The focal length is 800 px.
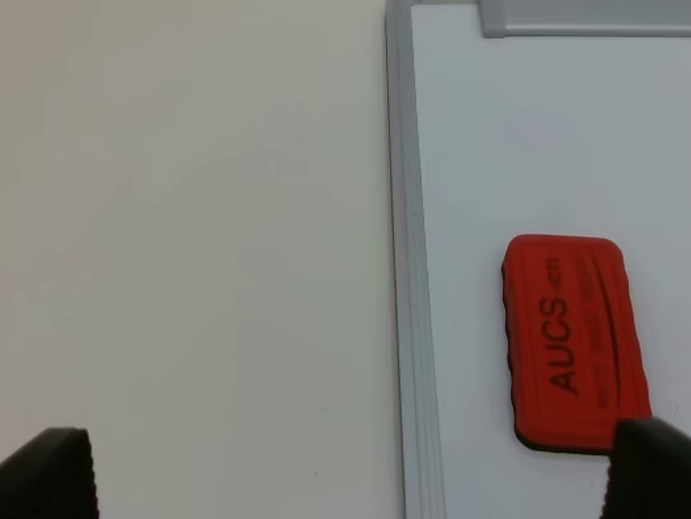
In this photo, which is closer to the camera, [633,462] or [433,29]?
[633,462]

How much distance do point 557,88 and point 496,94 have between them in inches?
1.54

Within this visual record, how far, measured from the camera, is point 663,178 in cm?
47.0

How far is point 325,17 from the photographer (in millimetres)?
551

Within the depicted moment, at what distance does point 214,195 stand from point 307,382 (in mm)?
131

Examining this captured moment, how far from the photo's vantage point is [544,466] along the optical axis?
14.48 inches

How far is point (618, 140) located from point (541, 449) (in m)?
0.212

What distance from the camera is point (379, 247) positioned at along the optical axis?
439 mm

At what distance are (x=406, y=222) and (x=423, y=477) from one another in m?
0.146

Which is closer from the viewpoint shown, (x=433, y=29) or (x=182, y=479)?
(x=182, y=479)

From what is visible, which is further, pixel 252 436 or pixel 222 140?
pixel 222 140

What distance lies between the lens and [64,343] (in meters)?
0.400

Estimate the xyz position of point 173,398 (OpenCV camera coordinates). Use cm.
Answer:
(-8.2, 6.6, 38.4)

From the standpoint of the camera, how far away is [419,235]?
1.447ft

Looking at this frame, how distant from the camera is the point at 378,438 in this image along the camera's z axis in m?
0.374

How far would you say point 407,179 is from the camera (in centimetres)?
46.5

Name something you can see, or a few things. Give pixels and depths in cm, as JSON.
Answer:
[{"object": "eraser", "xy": [576, 345], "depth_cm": 37.2}, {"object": "whiteboard", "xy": [480, 142], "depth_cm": 48.5}, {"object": "bench", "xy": [147, 222], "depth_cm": 44.7}]

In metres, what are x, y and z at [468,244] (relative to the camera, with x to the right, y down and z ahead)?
(0.067, -0.008, 0.440)
